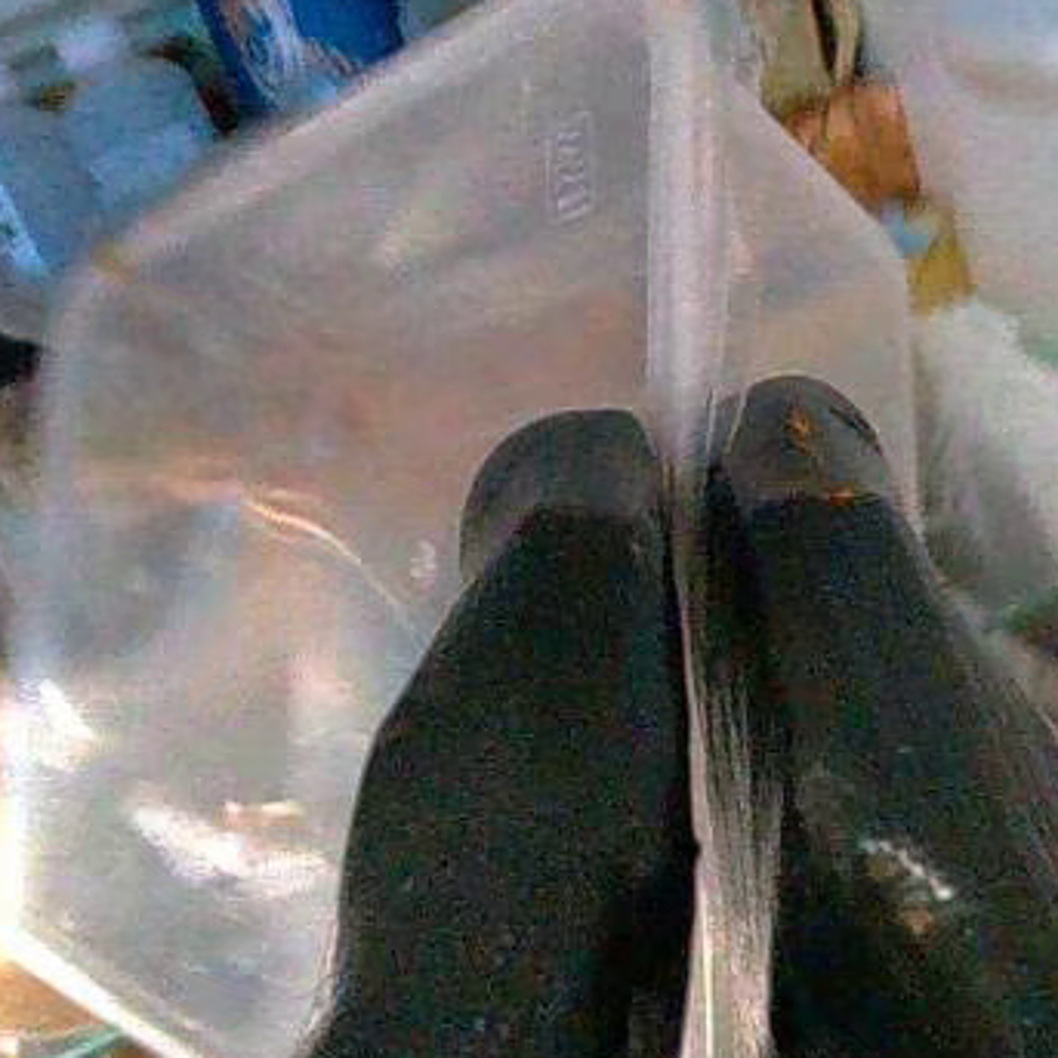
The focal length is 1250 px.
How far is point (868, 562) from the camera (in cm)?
7.1
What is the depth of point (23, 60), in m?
0.434
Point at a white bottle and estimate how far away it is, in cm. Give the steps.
Position in the image: (134, 118)
Opposite edges: (66, 141), (185, 76)
Span in the image = √((185 - 66)² + (141 - 76)²) = 136 px
Actual span ≈ 4.4 cm
Distance from the camera = focal length · actual span / span in the image = 1250 · 4.4 / 136 = 40.4 cm
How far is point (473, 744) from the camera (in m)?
0.062
